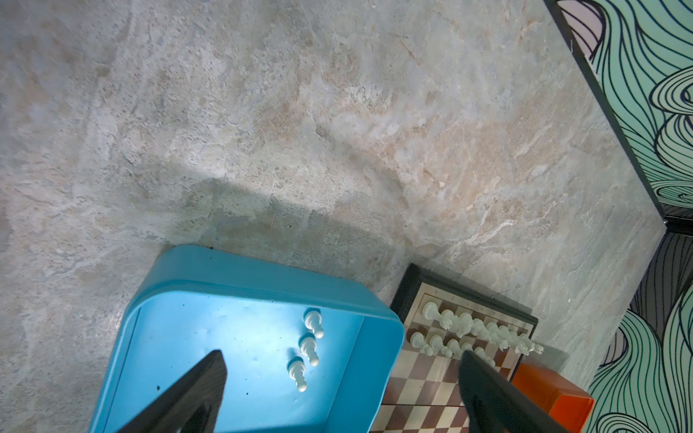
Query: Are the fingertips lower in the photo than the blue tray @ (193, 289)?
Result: yes
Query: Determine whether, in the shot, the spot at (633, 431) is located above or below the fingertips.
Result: below
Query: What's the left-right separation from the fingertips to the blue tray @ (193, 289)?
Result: left by 7.3 cm
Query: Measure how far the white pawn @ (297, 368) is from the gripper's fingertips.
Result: 15.2 cm
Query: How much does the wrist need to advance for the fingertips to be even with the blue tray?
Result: 3.5 cm
